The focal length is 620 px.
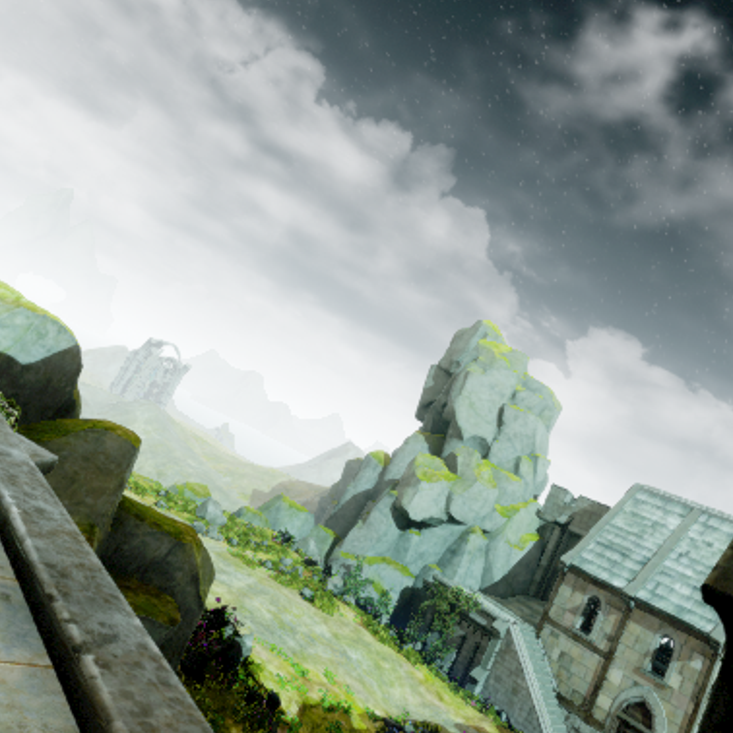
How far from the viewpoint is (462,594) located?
107 ft

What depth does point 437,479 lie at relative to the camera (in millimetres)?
37439

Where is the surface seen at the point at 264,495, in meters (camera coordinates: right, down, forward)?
(-11.43, 15.41, 76.63)

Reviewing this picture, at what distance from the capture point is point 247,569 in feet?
93.7

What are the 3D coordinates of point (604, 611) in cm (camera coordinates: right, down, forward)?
(1191, 1220, 2969)

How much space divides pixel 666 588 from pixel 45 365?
2780 cm

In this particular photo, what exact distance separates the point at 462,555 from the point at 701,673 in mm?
14138

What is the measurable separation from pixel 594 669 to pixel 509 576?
26.3 ft

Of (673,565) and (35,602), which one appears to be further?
(673,565)

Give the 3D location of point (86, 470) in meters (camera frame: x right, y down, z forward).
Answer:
(-5.69, 2.17, 13.92)

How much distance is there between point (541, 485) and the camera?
41753 millimetres

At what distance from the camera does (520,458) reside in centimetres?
4057

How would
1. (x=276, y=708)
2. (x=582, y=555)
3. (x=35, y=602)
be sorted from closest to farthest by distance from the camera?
(x=35, y=602), (x=276, y=708), (x=582, y=555)

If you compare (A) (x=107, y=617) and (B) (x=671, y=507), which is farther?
(B) (x=671, y=507)

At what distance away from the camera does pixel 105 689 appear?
3.90m

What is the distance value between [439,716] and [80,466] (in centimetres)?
1885

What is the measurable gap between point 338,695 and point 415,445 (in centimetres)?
2342

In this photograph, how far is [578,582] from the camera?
103ft

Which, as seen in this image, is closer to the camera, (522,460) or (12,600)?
(12,600)

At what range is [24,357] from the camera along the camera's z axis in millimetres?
14283

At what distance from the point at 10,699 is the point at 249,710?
15.3 meters

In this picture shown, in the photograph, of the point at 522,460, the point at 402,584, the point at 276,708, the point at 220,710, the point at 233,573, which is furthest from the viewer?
the point at 522,460

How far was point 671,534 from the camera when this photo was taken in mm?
31241
